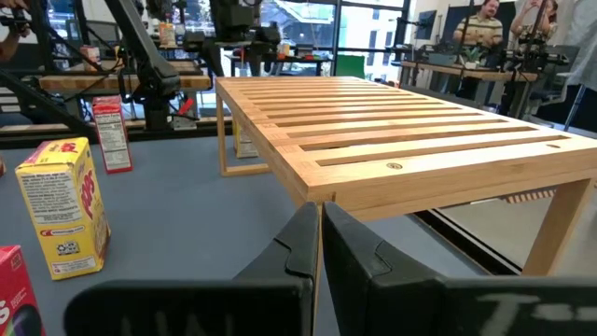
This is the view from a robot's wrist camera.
Pixel (301,14) appears at a camera distance of 352.3 cm.
The range from the camera to the shelf at (401,140) is 20.0 cm.
Pixel (558,55) is farther from the camera than pixel (482,245) by 198.7 cm.
